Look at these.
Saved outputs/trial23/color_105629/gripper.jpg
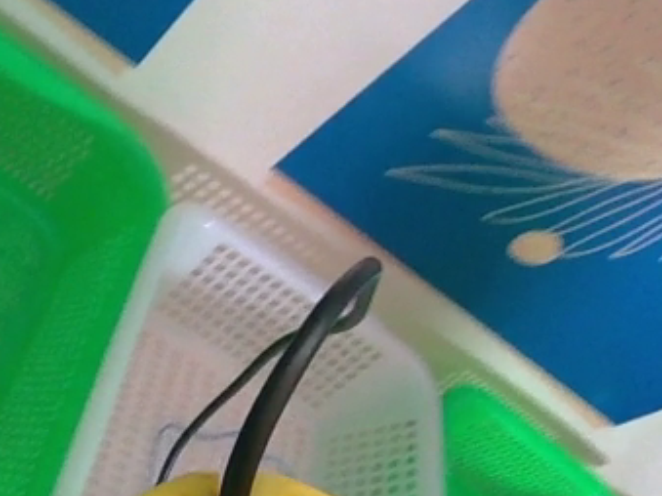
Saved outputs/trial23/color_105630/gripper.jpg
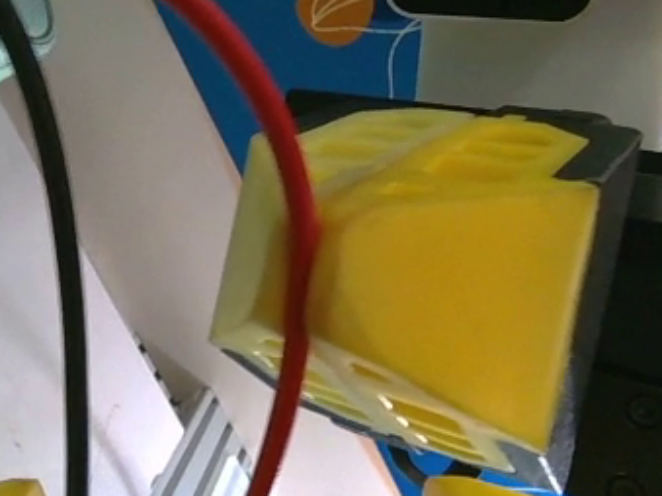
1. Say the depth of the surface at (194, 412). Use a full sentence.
The depth of the surface at (194, 412) is 27.5 inches.
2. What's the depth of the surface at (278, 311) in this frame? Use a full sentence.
The surface at (278, 311) lies at roughly 3.4 inches from the camera.
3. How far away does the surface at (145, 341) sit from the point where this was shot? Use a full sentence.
Measured from the camera, the surface at (145, 341) is 28.8 inches away.
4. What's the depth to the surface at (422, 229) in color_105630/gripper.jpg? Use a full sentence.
The surface at (422, 229) in color_105630/gripper.jpg appears at a camera distance of 3.4 inches.
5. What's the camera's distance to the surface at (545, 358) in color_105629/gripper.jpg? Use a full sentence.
Measured from the camera, the surface at (545, 358) in color_105629/gripper.jpg is 27.2 inches away.
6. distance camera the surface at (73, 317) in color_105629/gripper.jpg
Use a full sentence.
Along the camera's viewing axis, the surface at (73, 317) in color_105629/gripper.jpg is 18.5 inches out.
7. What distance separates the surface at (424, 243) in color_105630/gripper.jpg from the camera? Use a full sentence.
Looking through the camera, the surface at (424, 243) in color_105630/gripper.jpg is about 3.4 inches away.
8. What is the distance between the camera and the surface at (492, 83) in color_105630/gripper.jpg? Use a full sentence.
The depth at the surface at (492, 83) in color_105630/gripper.jpg is 6.8 inches.
